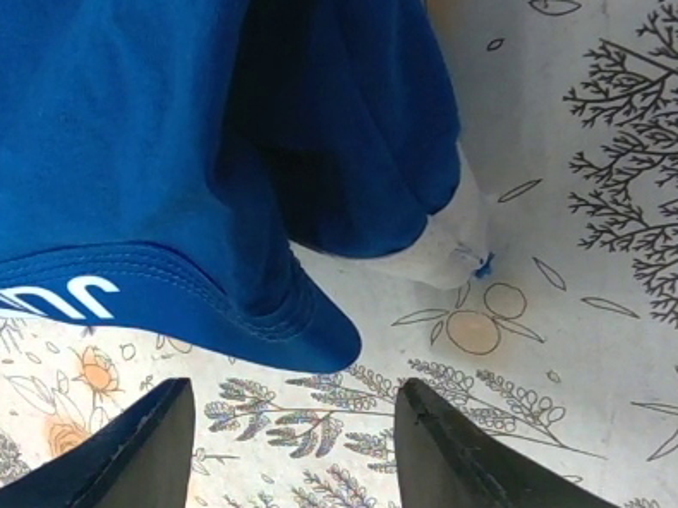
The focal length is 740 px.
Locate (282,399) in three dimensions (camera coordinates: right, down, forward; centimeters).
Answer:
(-1.5, 3.9, 19.5)

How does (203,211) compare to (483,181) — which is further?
(483,181)

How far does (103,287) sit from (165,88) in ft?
0.161

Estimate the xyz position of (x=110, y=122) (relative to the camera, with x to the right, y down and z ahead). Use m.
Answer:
(-0.035, -0.020, 0.113)

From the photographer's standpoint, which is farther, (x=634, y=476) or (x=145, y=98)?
(x=634, y=476)

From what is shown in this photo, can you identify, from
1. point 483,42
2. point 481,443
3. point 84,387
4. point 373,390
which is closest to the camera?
point 481,443

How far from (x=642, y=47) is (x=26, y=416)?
0.250 m

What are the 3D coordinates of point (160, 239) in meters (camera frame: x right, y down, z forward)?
(-0.029, -0.002, 0.120)

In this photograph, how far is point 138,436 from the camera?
4.08 inches

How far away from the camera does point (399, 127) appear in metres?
0.112

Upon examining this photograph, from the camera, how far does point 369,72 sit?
10.6 cm

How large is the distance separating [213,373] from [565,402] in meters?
0.097

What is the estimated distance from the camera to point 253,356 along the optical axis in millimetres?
136

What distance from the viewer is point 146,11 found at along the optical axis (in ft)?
0.330

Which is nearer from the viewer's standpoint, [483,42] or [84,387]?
[483,42]

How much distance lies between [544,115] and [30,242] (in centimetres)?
9.7

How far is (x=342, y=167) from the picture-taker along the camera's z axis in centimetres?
11.1

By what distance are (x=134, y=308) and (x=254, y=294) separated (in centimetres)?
3.4

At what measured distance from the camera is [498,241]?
0.143m

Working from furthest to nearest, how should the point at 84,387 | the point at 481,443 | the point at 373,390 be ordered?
1. the point at 84,387
2. the point at 373,390
3. the point at 481,443

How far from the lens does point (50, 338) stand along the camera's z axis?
242mm

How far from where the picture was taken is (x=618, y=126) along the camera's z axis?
123 mm

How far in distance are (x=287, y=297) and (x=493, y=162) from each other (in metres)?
0.047
